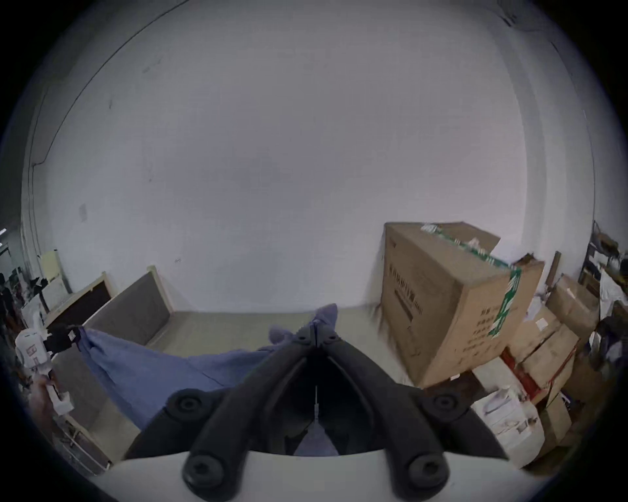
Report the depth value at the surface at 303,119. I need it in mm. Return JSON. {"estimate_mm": 727}
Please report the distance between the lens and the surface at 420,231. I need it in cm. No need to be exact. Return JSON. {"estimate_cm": 76}
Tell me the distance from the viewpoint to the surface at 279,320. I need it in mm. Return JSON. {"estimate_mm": 1018}
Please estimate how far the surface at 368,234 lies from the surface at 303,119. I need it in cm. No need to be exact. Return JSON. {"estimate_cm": 66}
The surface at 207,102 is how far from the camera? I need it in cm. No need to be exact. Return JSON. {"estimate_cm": 66}
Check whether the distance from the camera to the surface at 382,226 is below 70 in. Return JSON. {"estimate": true}
